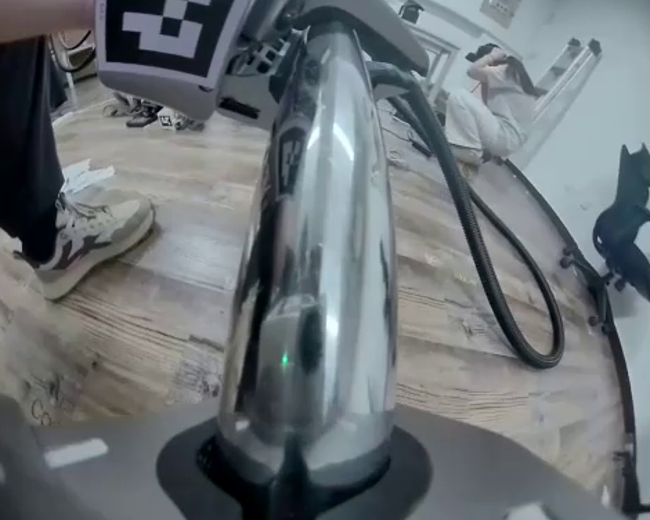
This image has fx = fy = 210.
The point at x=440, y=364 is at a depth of 33.1 centimeters.
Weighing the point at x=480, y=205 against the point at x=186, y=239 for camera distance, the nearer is the point at x=186, y=239.
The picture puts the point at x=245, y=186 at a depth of 49.4 centimeters.
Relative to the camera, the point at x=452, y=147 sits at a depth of 121.9 centimeters.
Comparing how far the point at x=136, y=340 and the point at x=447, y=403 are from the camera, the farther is the point at x=447, y=403.
